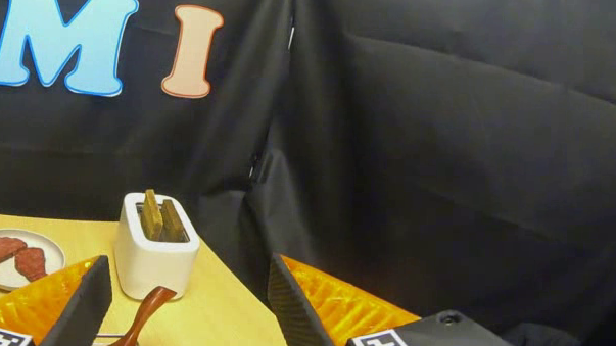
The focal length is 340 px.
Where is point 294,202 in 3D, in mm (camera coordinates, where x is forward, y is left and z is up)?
(1081, 40, -110)

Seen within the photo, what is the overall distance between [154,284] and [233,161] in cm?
61.7

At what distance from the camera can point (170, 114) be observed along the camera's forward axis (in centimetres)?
84.9

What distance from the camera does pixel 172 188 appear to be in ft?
3.086

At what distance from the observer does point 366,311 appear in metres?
0.107

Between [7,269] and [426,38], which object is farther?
[426,38]

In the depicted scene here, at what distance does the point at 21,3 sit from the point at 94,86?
1.013 feet

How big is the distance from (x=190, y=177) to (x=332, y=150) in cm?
45.2

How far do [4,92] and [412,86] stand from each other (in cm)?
105.0

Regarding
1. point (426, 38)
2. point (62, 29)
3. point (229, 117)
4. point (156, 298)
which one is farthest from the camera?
point (229, 117)

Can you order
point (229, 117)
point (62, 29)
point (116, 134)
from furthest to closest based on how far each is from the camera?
point (229, 117)
point (116, 134)
point (62, 29)

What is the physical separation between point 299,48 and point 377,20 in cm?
31.3

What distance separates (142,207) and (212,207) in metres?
0.470

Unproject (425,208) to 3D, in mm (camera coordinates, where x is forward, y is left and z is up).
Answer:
(847, -325, -115)

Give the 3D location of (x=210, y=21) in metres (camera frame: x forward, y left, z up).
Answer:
(0.853, 0.267, 0.513)

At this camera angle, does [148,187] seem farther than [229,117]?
No

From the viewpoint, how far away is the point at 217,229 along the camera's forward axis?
1.032 m

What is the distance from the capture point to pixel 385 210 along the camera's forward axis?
0.906 m

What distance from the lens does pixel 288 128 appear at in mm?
1114

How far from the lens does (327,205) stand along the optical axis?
3.344ft

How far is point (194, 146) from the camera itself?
0.955 metres

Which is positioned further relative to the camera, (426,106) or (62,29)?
(426,106)

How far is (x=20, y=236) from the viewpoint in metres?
0.465
